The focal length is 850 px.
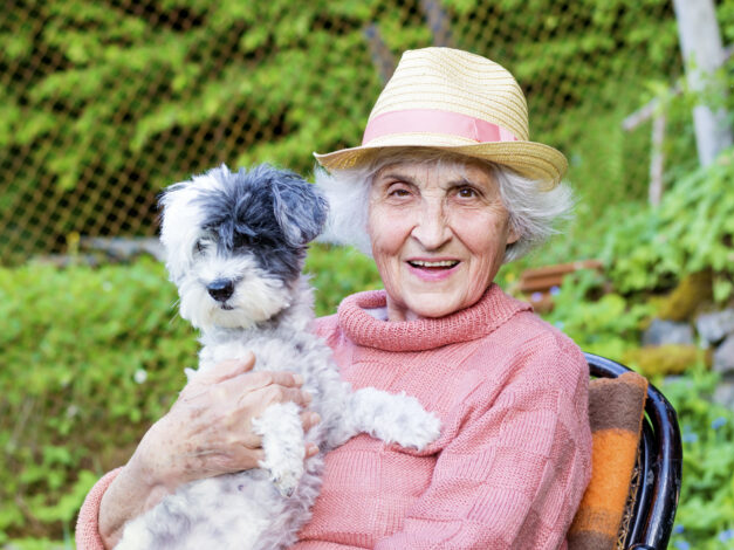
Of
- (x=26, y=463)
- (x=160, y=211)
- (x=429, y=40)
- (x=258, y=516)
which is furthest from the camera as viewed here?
(x=429, y=40)

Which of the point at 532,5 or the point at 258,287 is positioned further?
the point at 532,5

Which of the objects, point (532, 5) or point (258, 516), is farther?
point (532, 5)

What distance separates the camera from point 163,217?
7.09 ft

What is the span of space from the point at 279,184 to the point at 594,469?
105cm

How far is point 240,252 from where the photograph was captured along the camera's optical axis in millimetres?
2062

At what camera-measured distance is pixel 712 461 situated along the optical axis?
3.77 m

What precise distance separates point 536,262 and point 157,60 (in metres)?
3.47

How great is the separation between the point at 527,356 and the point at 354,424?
0.47m

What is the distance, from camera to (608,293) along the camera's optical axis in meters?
5.31

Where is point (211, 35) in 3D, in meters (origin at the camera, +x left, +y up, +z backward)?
(1.25, 1.92, -6.83)

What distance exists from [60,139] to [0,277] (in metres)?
2.14

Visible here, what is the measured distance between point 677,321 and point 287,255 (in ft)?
11.6

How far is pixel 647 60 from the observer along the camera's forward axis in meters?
6.91

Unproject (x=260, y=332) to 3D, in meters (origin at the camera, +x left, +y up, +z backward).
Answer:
(0.27, -0.15, -2.19)

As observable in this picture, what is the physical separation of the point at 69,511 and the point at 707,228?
390 cm

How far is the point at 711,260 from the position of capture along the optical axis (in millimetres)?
4755

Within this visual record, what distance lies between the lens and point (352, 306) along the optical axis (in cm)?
245

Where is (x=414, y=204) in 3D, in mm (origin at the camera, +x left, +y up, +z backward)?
(-129, 190, -2269)

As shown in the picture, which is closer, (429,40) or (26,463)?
(26,463)

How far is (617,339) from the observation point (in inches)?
193

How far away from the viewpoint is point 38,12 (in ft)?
23.0

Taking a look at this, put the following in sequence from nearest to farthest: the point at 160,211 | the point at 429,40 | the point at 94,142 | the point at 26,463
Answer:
the point at 160,211, the point at 26,463, the point at 429,40, the point at 94,142
